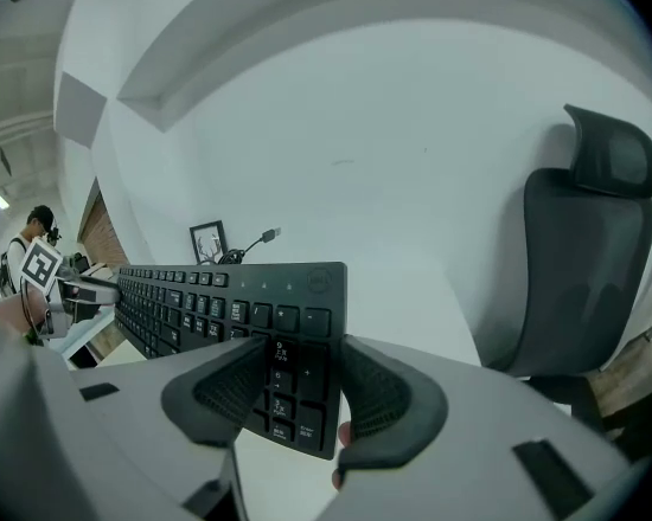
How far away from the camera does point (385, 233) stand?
1.355 feet

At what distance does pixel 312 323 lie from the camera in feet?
0.344

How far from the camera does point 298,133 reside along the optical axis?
1.120 feet

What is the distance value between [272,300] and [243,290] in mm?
23

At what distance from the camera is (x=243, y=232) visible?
51.5 centimetres

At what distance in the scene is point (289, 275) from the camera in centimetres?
11.1

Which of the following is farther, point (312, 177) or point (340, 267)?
point (312, 177)

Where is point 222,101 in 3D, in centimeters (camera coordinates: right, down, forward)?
(-26.7, -42.3, 32.2)

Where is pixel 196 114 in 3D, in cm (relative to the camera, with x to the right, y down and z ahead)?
(-37.6, -43.2, 34.8)

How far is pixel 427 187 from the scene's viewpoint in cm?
33.9

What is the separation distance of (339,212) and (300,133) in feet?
0.672

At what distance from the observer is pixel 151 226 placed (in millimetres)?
413

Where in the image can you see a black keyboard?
(213, 303)

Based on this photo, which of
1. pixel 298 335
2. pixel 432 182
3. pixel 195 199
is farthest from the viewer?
pixel 195 199

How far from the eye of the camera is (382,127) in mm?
301

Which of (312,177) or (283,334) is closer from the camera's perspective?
(283,334)

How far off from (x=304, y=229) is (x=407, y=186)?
0.267m

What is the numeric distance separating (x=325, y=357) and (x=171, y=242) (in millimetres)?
664
